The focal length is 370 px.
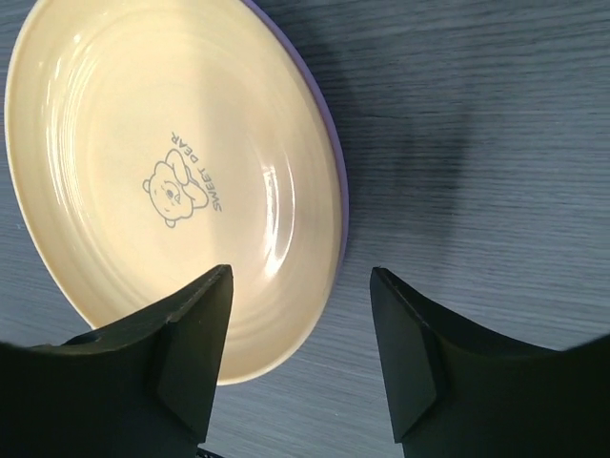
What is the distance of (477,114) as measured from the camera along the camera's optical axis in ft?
0.462

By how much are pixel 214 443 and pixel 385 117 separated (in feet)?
0.878

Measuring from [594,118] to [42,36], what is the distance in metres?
0.233

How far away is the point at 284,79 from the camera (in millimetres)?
140

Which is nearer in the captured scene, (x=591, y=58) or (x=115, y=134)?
(x=591, y=58)

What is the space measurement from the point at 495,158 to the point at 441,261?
4.9 cm

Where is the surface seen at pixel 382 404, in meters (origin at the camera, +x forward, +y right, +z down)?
(0.206, 0.042, 0.097)

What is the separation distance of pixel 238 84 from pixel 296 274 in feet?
0.286

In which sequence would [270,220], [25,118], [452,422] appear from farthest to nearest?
1. [25,118]
2. [270,220]
3. [452,422]

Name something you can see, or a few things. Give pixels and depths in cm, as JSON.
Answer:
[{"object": "orange plate", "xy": [172, 182], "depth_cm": 19.4}, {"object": "lavender plate", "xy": [340, 191], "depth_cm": 13.8}]

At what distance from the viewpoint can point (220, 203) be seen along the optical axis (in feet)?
0.612

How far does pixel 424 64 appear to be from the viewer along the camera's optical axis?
0.142 m

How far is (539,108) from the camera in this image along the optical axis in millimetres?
133

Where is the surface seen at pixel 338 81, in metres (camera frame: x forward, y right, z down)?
(0.157, 0.014, -0.062)

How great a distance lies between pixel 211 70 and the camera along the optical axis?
0.534 ft

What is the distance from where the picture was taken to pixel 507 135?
13.9 cm

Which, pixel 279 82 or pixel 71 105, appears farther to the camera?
pixel 71 105

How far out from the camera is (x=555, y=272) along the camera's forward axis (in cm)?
14.9
